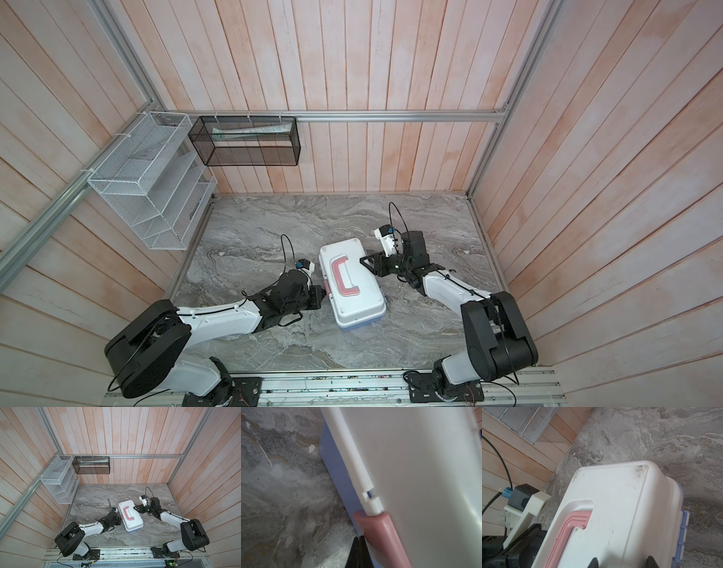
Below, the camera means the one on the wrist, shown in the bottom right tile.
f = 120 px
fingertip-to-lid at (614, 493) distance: 5.5 cm.
